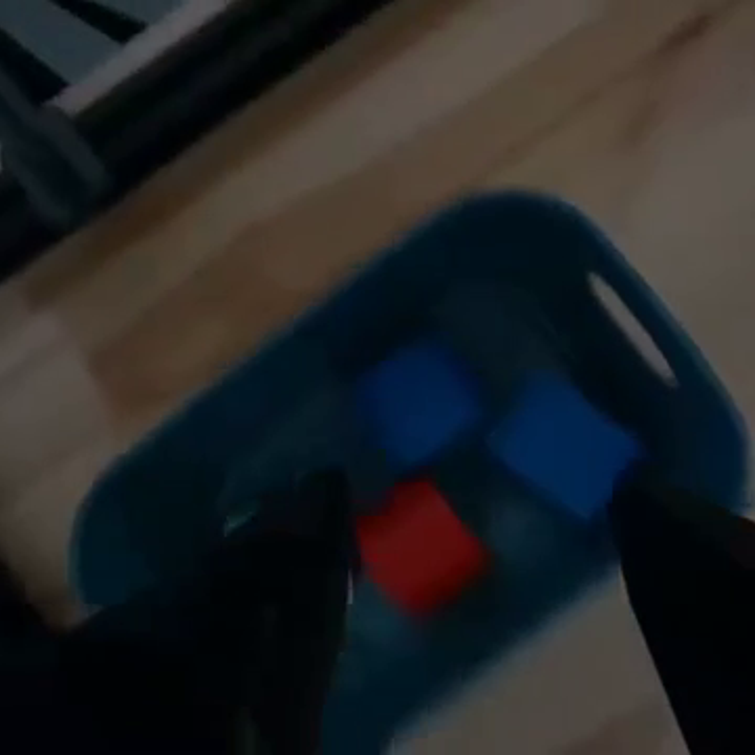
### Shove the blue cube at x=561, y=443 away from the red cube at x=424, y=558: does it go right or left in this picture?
right

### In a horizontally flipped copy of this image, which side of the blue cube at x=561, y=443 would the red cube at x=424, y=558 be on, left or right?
right

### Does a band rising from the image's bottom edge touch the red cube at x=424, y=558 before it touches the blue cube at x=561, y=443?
yes

